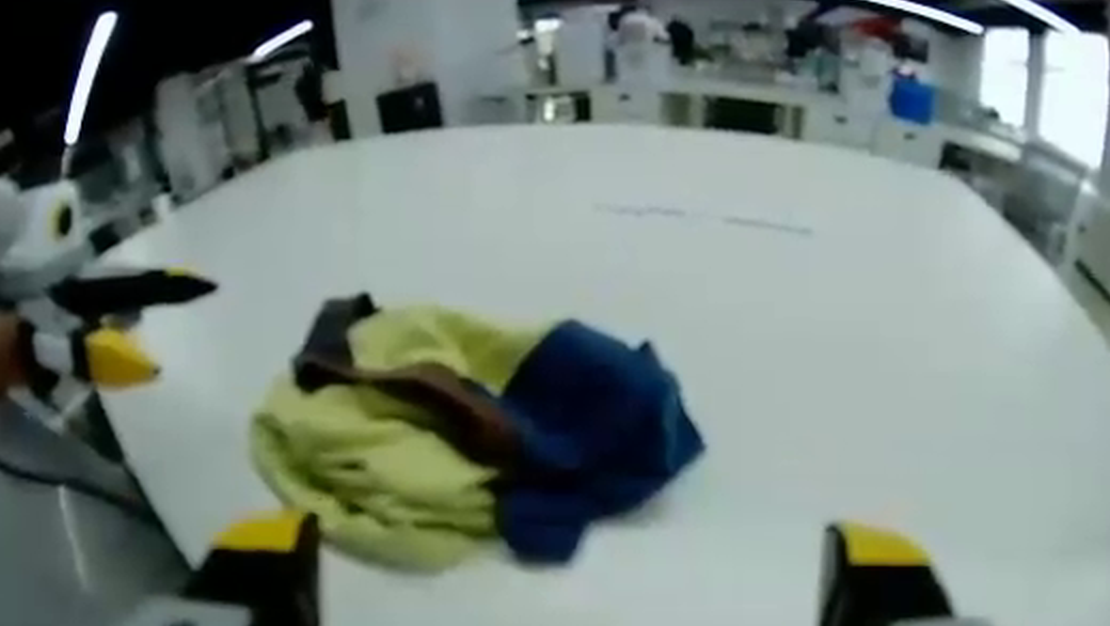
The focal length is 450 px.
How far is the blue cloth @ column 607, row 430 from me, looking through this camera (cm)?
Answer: 21.0 cm.
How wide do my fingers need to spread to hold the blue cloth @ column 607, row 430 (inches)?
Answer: 4.0 in.
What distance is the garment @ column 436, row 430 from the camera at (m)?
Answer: 0.214 m.
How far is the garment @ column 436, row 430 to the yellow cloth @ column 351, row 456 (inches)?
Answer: 1.9 in.
